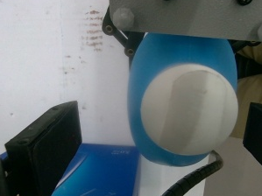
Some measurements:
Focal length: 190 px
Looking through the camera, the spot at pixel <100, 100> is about 38cm away.
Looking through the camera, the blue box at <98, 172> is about 30cm away.
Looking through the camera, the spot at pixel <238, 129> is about 46cm away.
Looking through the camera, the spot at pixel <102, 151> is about 37cm away.
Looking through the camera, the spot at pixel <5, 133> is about 42cm away.
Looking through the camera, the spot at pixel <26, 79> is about 39cm away.
